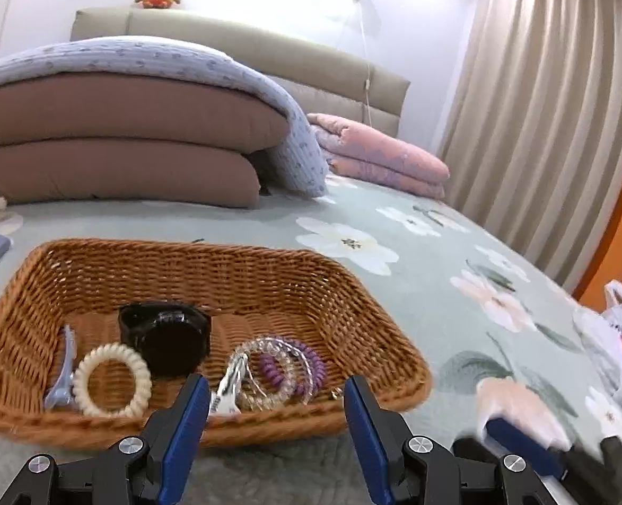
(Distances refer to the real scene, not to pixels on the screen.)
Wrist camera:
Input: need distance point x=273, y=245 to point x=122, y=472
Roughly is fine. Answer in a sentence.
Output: Going straight from point x=273, y=245 to point x=122, y=472 covers 43 cm.
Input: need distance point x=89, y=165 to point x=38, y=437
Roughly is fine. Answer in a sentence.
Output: Going straight from point x=89, y=165 to point x=38, y=437 covers 46 cm.
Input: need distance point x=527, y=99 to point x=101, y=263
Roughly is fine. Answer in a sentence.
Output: Going straight from point x=527, y=99 to point x=101, y=263 covers 213 cm.
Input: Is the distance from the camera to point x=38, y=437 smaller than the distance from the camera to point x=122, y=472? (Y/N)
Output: N
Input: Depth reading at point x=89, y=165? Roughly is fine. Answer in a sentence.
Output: The distance from the camera to point x=89, y=165 is 42 cm.
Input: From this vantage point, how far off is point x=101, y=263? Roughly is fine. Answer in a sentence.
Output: Point x=101, y=263 is at a depth of 23 cm.
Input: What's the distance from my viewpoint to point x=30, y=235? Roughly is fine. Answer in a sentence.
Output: The camera sees point x=30, y=235 at a depth of 32 cm.
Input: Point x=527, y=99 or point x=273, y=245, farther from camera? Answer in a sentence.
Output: Seen from the camera, of point x=527, y=99 and point x=273, y=245 the further one is point x=527, y=99.
